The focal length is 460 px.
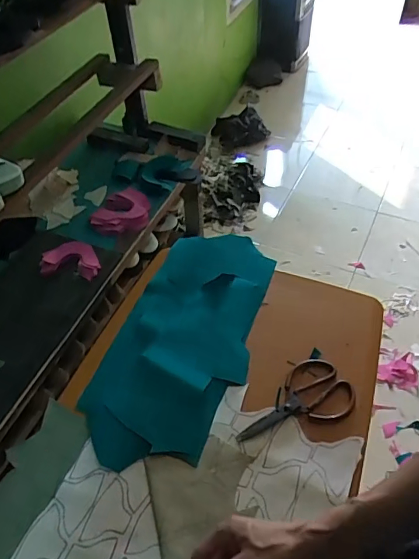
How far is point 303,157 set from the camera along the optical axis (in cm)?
246.4

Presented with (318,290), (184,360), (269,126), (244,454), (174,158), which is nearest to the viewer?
(244,454)

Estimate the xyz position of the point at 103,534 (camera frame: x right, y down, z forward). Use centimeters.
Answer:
(-14.6, 35.1, 63.1)

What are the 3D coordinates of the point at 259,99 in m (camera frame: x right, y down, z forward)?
(0.279, -0.997, 2.582)

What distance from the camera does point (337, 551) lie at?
0.423m

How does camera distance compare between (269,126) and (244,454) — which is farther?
(269,126)

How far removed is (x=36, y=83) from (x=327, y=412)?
135.6cm

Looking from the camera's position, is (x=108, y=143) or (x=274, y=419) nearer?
(x=274, y=419)

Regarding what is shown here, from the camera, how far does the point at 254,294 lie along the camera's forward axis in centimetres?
88.7

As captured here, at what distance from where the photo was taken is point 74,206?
1302 mm

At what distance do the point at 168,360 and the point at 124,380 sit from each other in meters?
0.082

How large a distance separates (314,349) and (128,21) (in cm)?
110.9

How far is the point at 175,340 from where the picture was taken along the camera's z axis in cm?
81.7

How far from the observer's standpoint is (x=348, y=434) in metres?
0.702

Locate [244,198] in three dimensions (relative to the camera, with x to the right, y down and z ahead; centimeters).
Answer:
(15.9, -36.6, 209.6)

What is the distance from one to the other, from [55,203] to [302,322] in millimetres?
797

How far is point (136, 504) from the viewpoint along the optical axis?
0.656 metres

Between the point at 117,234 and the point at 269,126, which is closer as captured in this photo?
the point at 117,234

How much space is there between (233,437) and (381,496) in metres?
0.314

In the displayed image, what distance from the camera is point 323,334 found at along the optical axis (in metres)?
0.819

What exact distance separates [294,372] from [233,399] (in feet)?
0.367

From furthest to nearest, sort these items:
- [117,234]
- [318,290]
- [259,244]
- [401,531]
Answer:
[259,244] > [117,234] > [318,290] > [401,531]

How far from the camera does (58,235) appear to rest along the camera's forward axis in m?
1.189
